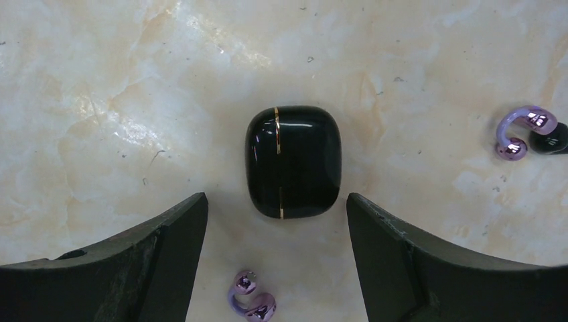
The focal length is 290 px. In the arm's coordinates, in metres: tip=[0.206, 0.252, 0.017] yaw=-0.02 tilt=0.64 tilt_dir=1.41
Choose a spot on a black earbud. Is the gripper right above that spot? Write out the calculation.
Black earbud: at (552, 138)
Spot straight below the gripper: (276, 203)
Gap right in the picture ~ 0.144 m
Gap up in the picture ~ 0.033 m
Picture right, in the arm's axes = (cos(yaw), sin(yaw)) = (cos(-0.02), sin(-0.02)) = (1.000, -0.020)
Picture up, in the arm's axes = (-sin(yaw), cos(yaw)) = (0.020, 1.000)
Move = gap right * picture right + gap up * picture up = 0.144 * (1.000, -0.020) + 0.033 * (0.020, 1.000) = (0.145, 0.030) m
Goal = tip + move = (0.206, 0.252) + (0.145, 0.030) = (0.351, 0.282) m
Distance to move = sqrt(0.145**2 + 0.030**2) = 0.148 m
Lined up (within 0.02 m)? 0.148 >= 0.02, so no
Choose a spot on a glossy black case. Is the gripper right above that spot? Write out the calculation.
Glossy black case: at (293, 161)
Spot straight below the gripper: (276, 203)
Gap right in the picture ~ 0.006 m
Gap up in the picture ~ 0.025 m
Picture right, in the arm's axes = (cos(yaw), sin(yaw)) = (cos(-0.02), sin(-0.02)) = (1.000, -0.020)
Picture up, in the arm's axes = (-sin(yaw), cos(yaw)) = (0.020, 1.000)
Move = gap right * picture right + gap up * picture up = 0.006 * (1.000, -0.020) + 0.025 * (0.020, 1.000) = (0.007, 0.025) m
Goal = tip + move = (0.206, 0.252) + (0.007, 0.025) = (0.213, 0.277) m
Distance to move = sqrt(0.007**2 + 0.025**2) = 0.026 m
Lined up (within 0.02 m)? 0.026 >= 0.02, so no
